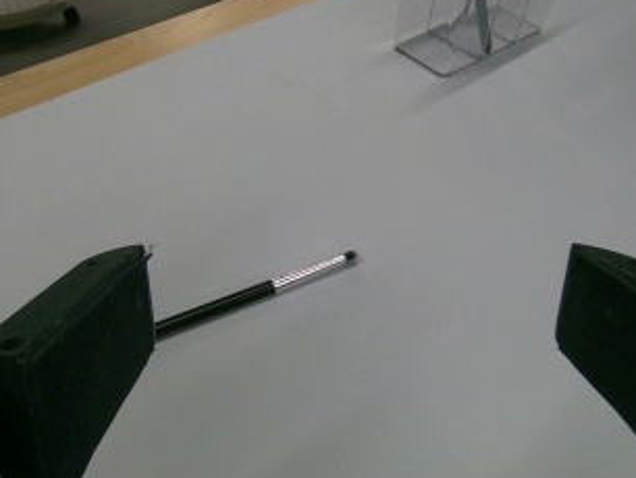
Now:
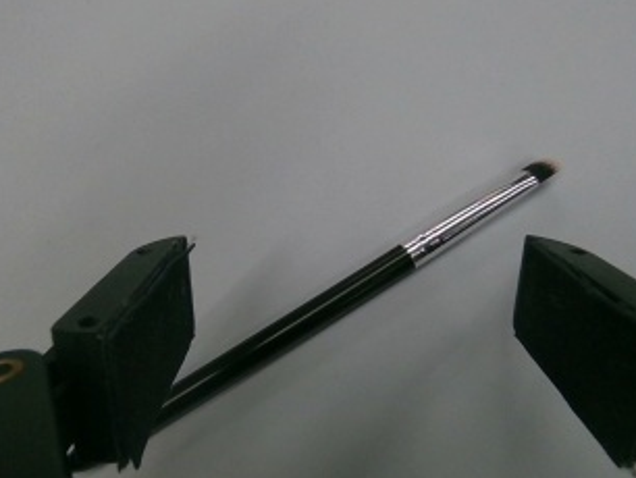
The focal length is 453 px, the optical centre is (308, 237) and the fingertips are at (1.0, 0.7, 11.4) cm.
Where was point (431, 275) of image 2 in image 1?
[283, 299]
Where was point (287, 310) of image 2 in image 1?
[192, 306]
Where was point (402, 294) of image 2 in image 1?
[265, 307]
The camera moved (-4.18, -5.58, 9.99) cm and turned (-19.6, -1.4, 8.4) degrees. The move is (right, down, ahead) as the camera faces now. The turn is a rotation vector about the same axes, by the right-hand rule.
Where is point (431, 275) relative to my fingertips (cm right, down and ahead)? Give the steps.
Same point in image 1: (283, 299)
Lens distortion: small
Without the rotation = (283, 299) rotated by (19.6, 1.4, -8.4) degrees = (292, 145)
Shift in x = 292 − 431 = -139 px
Pixels from centre = 292 − 308 = -16 px
Depth = (focal length × move right − pixels from centre × move ahead) / shift = (453 × (-4.18) − (-16) × 9.99) / (-139) = (-1893.54 − (-159.84)) / (-139) = -1733.7 / (-139) = 12.5 cm
Right of the camera = (x − centre x) × depth / focal length = (431 − 308) × 12.5 / 453 = 3.4 cm
Down from the camera = (y − centre y) × depth / focal length = (275 − 237) × 12.5 / 453 = 1.0 cm
From the fingertips = (right, down, depth) − fingertips = (3.4, 1.0, 12.5) − (1.0, 0.7, 11.4) = (2.4, 0.3, 1.1) cm
Would closing now pinch that exact spot? maybe
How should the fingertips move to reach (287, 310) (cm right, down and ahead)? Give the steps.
Same point in image 1: (192, 306)
Lens distortion: small
Without the rotation = (192, 306) rotated by (19.6, 1.4, -8.4) degrees = (204, 166)
Shift in y = 166 − 310 = -144 px
Pixels from centre = 166 − 237 = -71 px
Depth = (focal length × move down − pixels from centre × move ahead) / shift = (453 × (-5.58) − (-71) × 9.99) / (-144) = (-2527.74 − (-709.29)) / (-144) = -1818.45 / (-144) = 12.6 cm
Right of the camera = (x − centre x) × depth / focal length = (287 − 308) × 12.6 / 453 = -0.6 cm
Down from the camera = (y − centre y) × depth / focal length = (310 − 237) × 12.6 / 453 = 2.0 cm
From the fingertips = (right, down, depth) − fingertips = (-0.6, 2.0, 12.6) − (1.0, 0.7, 11.4) = (-1.6, 1.3, 1.2) cm
Would closing now pinch that exact spot? maybe
